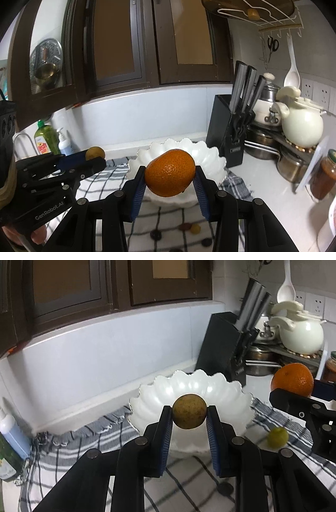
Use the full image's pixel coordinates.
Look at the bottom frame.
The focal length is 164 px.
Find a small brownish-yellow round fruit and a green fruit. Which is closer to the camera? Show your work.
Small brownish-yellow round fruit: pixel (189, 411), depth ≈ 10.8 cm
Green fruit: pixel (277, 437), depth ≈ 27.8 cm
Compare the depths: 10.8 < 27.8
Answer: small brownish-yellow round fruit
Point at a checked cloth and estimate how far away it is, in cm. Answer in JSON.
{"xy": [65, 450], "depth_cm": 27.0}
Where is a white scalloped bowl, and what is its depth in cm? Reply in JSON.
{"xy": [218, 390], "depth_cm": 44.9}
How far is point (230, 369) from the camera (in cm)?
44.7
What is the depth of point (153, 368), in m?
0.494
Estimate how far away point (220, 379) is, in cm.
45.2
